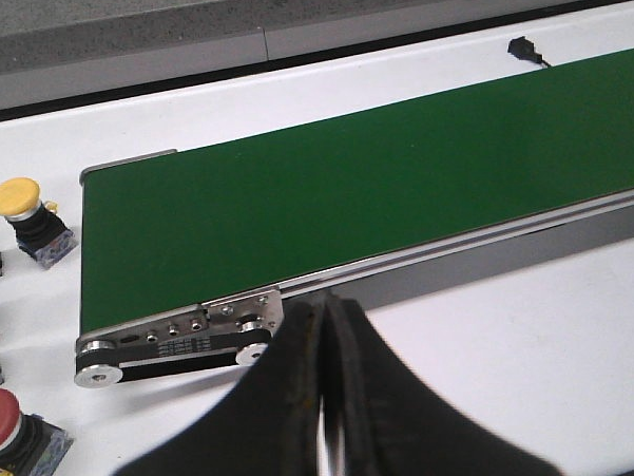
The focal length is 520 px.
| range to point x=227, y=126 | 55.0 centimetres. |
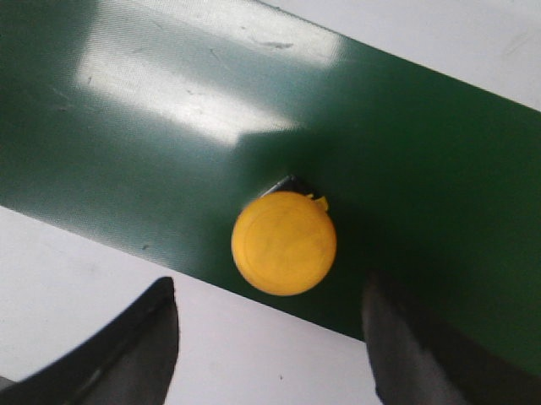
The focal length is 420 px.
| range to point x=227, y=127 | 21.8 centimetres. |
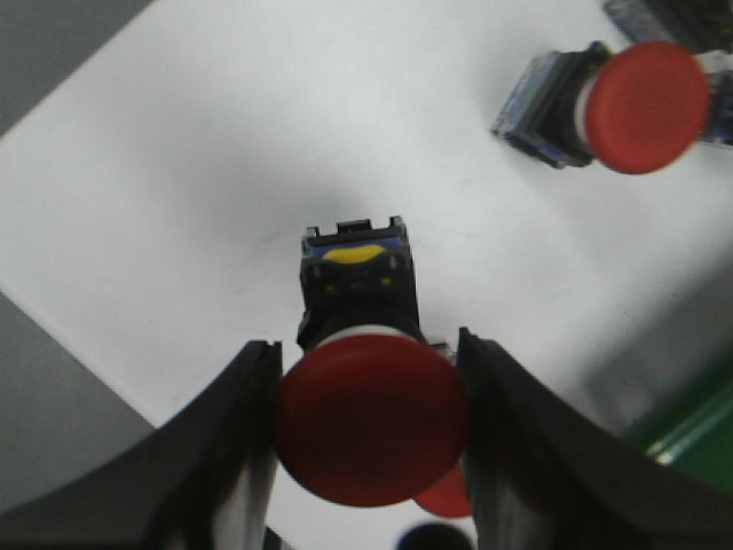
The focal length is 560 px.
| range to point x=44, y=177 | 21.7 centimetres. |
